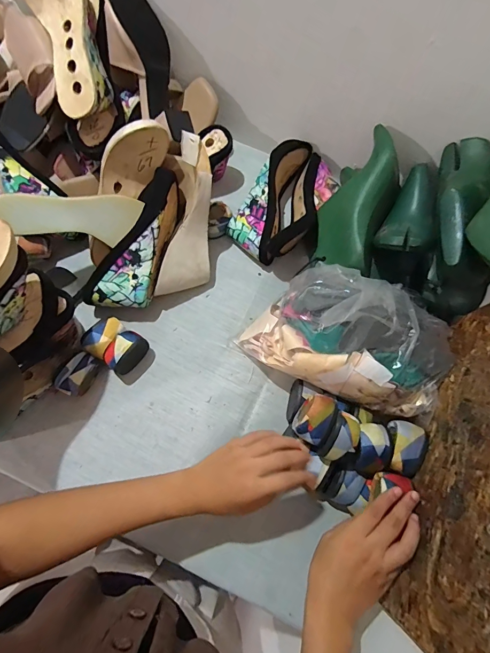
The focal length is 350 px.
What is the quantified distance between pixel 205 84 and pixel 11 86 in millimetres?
324

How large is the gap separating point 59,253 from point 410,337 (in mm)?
546

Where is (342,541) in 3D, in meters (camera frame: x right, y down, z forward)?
(0.103, 0.227, 0.371)

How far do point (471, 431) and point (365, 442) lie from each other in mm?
112

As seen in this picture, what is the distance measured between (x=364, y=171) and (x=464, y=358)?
0.968ft

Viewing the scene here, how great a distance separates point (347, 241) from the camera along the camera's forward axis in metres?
0.496

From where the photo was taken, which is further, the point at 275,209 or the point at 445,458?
the point at 275,209

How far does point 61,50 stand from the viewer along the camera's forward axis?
0.455 meters

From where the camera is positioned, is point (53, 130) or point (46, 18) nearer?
point (46, 18)

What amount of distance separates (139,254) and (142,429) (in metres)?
0.257

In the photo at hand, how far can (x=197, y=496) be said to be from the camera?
0.375 meters

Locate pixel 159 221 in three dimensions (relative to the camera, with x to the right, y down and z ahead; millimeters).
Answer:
(-124, -152, 494)

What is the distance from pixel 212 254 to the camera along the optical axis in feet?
1.925

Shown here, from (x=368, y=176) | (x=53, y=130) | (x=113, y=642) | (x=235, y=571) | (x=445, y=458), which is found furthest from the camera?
(x=53, y=130)

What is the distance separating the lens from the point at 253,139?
24.30 inches

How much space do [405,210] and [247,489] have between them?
0.429m

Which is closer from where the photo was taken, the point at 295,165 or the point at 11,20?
the point at 11,20

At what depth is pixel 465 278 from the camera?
1.529 feet

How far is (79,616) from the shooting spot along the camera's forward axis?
267 mm

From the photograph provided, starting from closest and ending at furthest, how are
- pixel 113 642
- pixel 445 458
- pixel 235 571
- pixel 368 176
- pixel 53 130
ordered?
1. pixel 113 642
2. pixel 445 458
3. pixel 235 571
4. pixel 368 176
5. pixel 53 130

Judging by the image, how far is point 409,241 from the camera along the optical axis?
1.469 ft

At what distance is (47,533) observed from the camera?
30.8 cm

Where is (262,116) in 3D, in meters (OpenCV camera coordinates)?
(0.028, -0.358, 0.585)
